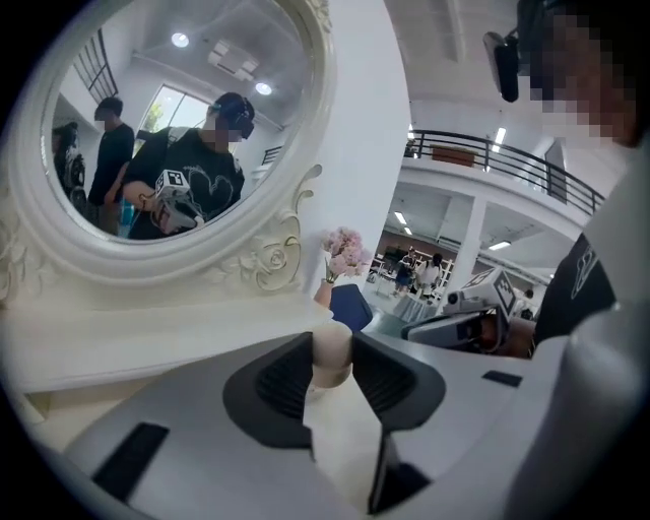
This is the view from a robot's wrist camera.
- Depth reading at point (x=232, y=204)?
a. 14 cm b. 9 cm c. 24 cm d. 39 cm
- c.
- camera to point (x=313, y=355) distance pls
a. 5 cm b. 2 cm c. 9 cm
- c.
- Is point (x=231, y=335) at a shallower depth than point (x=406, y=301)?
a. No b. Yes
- b.
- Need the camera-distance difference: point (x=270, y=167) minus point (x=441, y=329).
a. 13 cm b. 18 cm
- a.
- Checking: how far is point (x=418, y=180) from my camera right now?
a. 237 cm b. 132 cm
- a.
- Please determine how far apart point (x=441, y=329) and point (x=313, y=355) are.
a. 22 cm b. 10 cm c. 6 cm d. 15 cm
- d.
